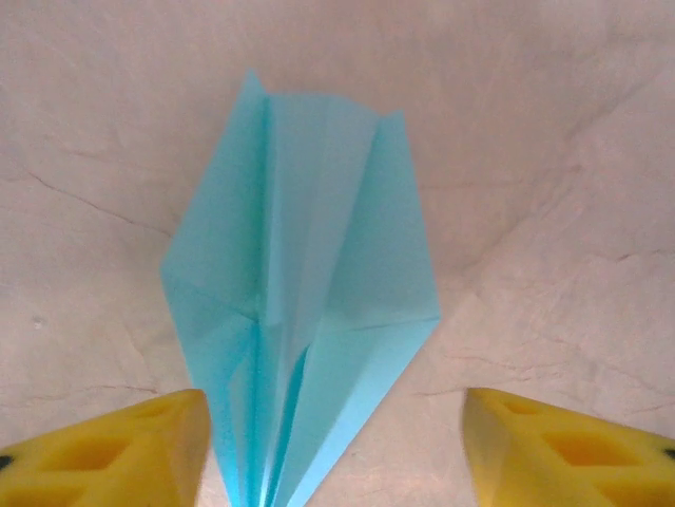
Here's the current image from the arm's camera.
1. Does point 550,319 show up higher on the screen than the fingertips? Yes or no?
Yes.
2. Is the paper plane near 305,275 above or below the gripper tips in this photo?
In the photo, the paper plane near 305,275 is above the gripper tips.
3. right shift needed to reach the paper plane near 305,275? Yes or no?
no
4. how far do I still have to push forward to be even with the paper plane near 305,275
9.6 cm from the fingertips.
